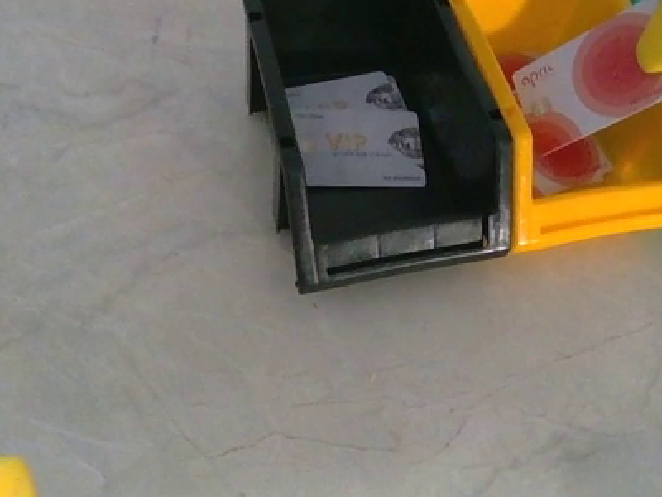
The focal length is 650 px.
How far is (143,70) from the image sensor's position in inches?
17.23

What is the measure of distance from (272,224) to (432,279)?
0.100m

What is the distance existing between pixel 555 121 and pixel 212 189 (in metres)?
0.207

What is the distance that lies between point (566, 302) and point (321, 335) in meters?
0.147

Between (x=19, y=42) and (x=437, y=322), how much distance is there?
1.091 ft

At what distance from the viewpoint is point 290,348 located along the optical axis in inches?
13.76

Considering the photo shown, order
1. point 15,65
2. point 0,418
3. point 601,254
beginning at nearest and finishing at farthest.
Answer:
point 0,418 → point 601,254 → point 15,65

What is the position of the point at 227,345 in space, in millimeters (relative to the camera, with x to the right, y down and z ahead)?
(-54, 51, 347)

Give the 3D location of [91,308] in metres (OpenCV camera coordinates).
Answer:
(-0.127, 0.032, 0.350)

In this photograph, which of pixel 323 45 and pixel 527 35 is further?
pixel 527 35

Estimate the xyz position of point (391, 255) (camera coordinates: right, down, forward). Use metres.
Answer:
(0.032, 0.004, 0.342)

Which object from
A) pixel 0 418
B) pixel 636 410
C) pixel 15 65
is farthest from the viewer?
pixel 15 65

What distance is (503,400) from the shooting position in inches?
13.59

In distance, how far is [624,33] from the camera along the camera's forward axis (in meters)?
0.342

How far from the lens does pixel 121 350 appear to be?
0.341m

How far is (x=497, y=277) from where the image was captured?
1.255 feet

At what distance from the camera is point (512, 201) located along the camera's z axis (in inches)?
13.67

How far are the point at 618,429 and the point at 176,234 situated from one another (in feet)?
0.876

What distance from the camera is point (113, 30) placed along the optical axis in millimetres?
454

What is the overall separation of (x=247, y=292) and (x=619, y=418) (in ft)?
0.704

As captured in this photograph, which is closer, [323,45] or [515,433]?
[515,433]

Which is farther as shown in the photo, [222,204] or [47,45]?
[47,45]

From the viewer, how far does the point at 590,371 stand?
0.358 metres
